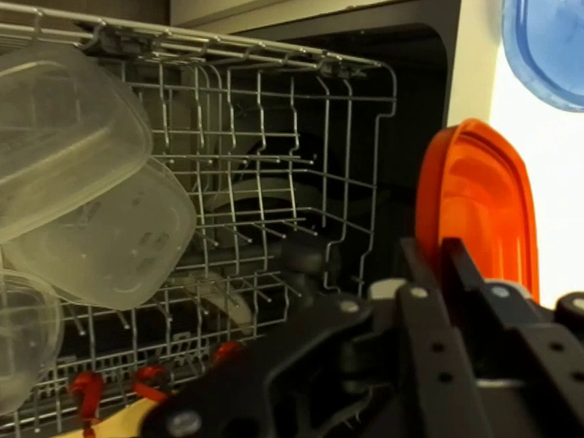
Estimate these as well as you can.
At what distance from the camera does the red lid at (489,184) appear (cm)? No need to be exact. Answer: 22cm
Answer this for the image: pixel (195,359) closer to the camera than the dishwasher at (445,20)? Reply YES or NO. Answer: NO
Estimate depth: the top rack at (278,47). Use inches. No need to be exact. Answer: 19in
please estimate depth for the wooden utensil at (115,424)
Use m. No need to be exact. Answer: 0.61m
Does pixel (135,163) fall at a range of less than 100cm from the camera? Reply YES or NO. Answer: YES
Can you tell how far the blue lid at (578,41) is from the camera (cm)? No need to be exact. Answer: 34cm
